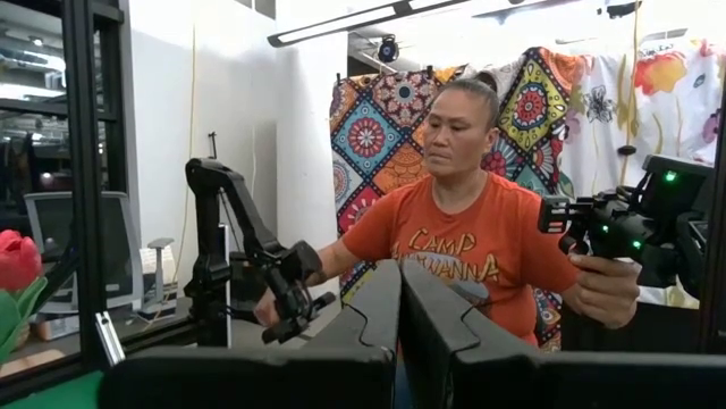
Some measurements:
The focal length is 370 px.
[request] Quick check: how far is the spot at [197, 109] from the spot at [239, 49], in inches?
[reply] 27.3 in
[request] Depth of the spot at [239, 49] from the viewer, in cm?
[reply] 337.6 cm
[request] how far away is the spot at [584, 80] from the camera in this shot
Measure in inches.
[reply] 59.4 in
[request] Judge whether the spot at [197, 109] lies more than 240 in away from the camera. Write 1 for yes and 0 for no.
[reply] 0
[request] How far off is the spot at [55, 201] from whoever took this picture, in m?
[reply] 1.872 m
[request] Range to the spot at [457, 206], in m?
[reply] 0.949 m
